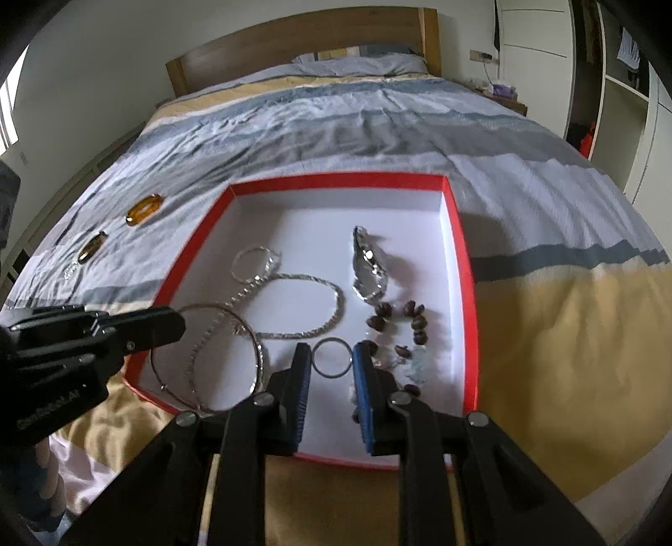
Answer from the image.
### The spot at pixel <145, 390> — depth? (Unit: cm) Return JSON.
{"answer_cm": 13.4}

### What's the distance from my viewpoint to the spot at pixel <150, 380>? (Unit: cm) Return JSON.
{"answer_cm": 14.2}

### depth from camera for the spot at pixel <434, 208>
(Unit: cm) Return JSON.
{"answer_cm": 21.0}

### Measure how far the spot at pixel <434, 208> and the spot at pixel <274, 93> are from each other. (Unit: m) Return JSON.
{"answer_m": 1.076}

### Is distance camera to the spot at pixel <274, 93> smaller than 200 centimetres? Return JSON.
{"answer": true}

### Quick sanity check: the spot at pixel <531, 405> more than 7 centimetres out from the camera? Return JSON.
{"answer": true}

